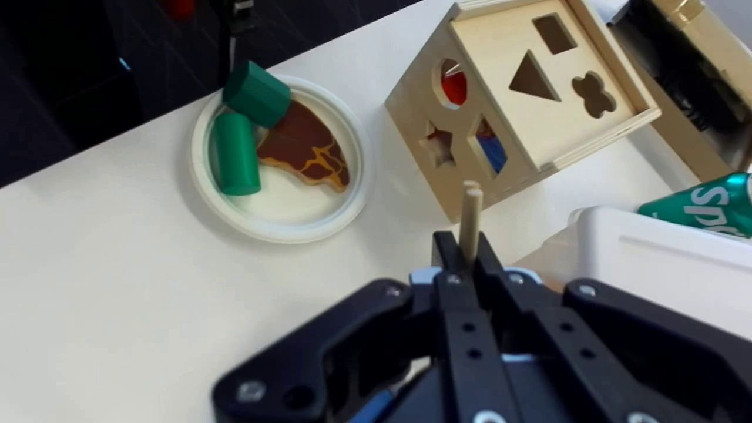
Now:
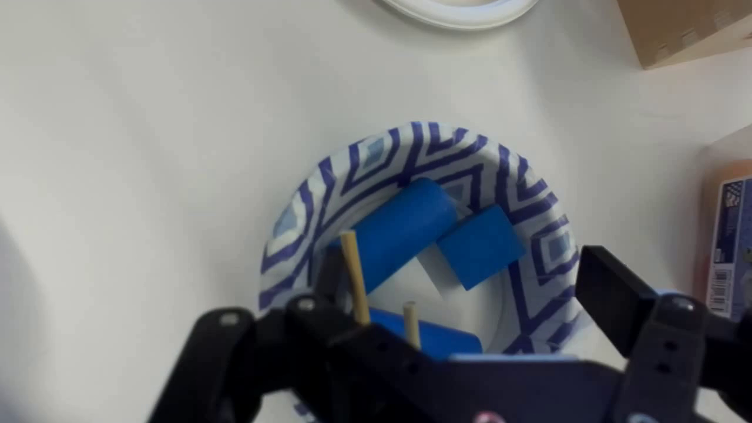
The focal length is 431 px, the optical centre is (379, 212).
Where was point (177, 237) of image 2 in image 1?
out of view
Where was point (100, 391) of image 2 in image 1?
out of view
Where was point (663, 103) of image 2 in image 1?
hidden
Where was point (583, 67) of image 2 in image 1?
[407, 236]
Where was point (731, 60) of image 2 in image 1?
[515, 197]
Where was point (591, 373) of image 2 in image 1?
on the gripper
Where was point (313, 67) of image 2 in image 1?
[210, 297]
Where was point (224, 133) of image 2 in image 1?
[151, 364]
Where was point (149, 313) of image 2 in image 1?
out of view
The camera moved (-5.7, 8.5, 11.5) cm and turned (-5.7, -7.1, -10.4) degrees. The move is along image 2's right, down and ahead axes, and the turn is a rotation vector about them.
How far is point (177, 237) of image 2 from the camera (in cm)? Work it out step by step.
Same point in image 1: out of view, so can't triangulate
Estimated depth: about 19.4 cm
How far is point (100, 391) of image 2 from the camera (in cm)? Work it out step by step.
Same point in image 1: out of view, so can't triangulate
Estimated depth: about 17.9 cm
